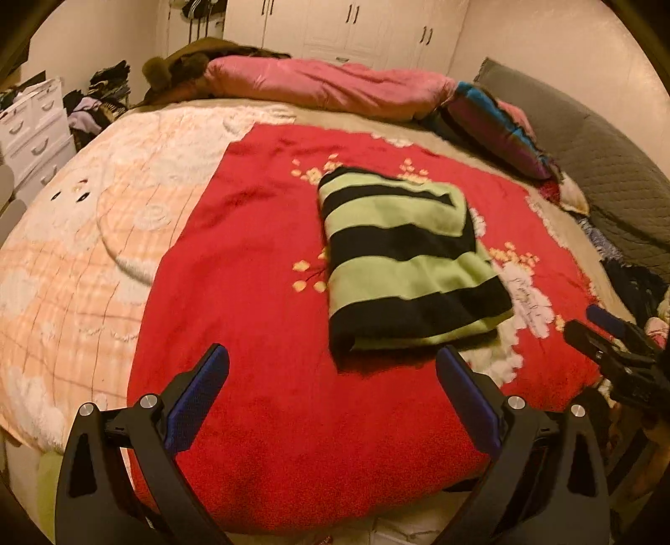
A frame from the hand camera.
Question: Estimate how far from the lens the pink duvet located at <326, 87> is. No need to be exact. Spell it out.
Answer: Sixty-nine centimetres.

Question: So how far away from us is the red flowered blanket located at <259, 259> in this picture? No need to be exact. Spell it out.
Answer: Twenty-eight centimetres.

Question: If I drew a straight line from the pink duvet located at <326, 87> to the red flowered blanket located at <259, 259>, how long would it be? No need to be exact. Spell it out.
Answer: Seventy-four centimetres.

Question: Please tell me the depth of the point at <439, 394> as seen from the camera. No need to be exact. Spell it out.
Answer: Twenty-one centimetres.

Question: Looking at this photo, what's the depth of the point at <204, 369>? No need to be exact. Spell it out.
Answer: Nine centimetres.

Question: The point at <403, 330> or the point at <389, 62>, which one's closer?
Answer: The point at <403, 330>.

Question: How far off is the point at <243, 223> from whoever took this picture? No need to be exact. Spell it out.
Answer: Thirty-one centimetres.

